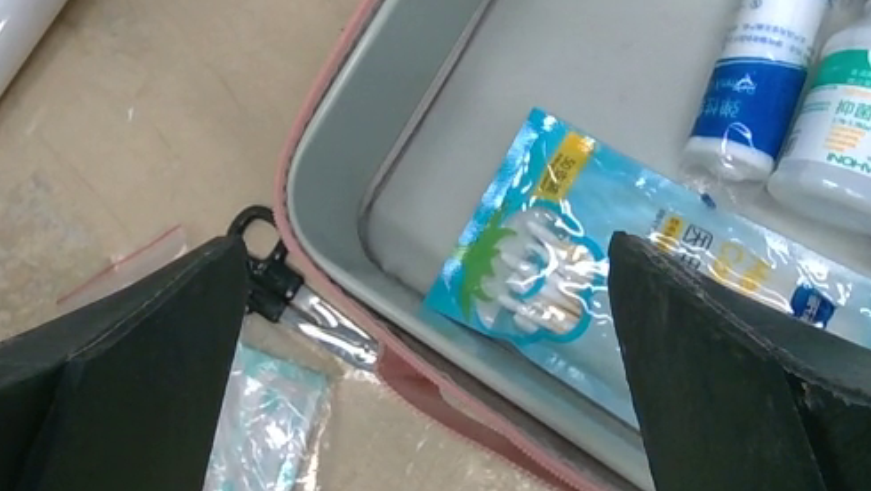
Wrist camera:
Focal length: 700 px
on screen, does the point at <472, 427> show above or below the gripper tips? below
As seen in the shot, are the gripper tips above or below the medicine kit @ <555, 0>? below
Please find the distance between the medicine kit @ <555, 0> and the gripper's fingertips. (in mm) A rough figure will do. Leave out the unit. 204
